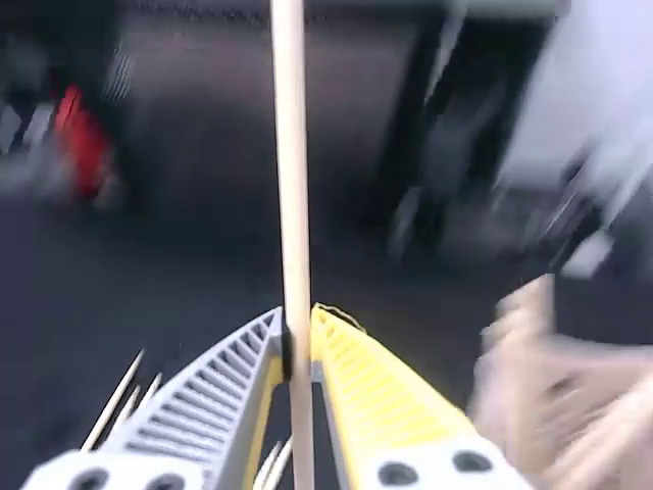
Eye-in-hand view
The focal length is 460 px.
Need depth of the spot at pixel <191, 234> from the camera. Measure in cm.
Around 46.7 centimetres.
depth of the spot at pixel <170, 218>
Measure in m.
0.483 metres from the camera.
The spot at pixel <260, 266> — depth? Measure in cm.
Looks like 43.5 centimetres.
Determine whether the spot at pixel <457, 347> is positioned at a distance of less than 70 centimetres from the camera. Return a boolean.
true
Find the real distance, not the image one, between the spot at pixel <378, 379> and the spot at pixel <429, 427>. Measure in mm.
17 millimetres
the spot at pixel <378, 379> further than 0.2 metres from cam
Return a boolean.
false
